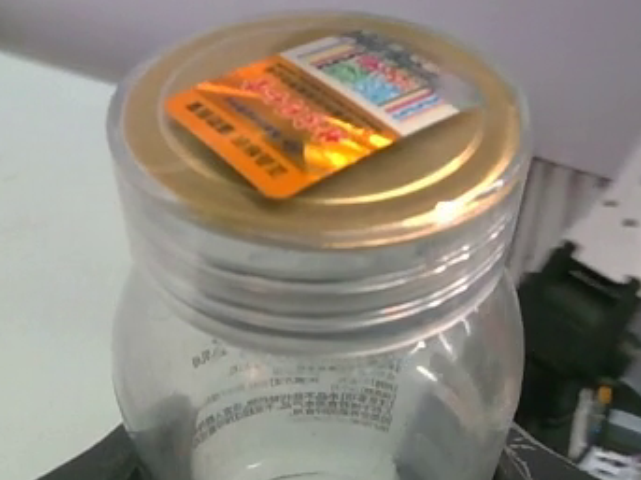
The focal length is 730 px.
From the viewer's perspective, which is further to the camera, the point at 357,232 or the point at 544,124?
the point at 544,124

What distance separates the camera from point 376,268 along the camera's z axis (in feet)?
0.216

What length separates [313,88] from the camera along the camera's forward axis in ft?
0.249

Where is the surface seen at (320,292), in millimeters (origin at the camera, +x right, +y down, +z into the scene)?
(0, 5, 67)

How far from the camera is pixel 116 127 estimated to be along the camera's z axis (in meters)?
0.074

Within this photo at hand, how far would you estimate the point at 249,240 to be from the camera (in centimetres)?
6.4

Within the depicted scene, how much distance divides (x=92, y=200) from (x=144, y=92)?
2.133 ft

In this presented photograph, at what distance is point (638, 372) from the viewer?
1.971 ft

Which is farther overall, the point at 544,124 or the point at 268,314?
the point at 544,124

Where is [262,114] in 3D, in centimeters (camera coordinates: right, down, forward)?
(-0.6, -1.2, 7.3)

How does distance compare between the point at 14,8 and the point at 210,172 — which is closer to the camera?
the point at 210,172

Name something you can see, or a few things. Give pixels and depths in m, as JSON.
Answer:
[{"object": "bottle", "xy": [326, 460], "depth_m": 0.084}]

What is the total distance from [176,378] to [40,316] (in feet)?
1.814

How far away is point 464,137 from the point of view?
7.3 centimetres

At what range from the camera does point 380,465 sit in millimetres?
85

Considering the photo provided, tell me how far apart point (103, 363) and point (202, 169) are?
1.748 ft

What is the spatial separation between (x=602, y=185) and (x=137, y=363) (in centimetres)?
76.1

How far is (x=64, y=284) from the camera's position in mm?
620
